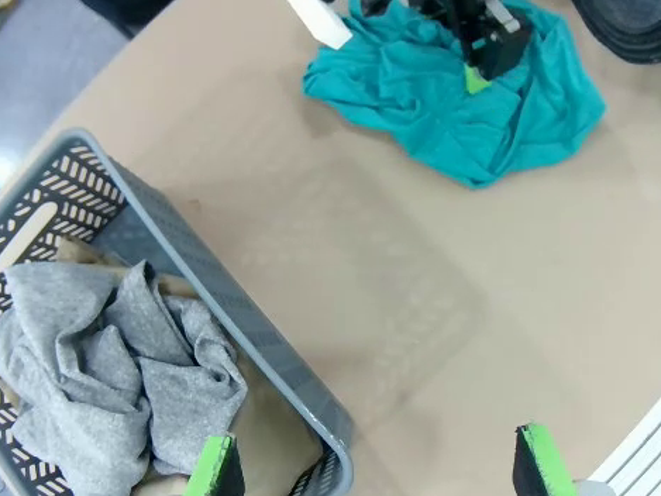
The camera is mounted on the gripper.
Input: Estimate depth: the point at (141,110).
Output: The point at (141,110) sits about 45.7 centimetres away.
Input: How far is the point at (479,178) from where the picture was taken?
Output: Close to 39.5 centimetres.
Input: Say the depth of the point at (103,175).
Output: It's roughly 38.2 centimetres from the lens.
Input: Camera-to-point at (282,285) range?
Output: Estimated at 41.6 centimetres.
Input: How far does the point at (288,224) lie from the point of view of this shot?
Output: The depth is 42.2 centimetres.
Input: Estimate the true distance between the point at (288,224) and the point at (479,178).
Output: roughly 16.1 centimetres
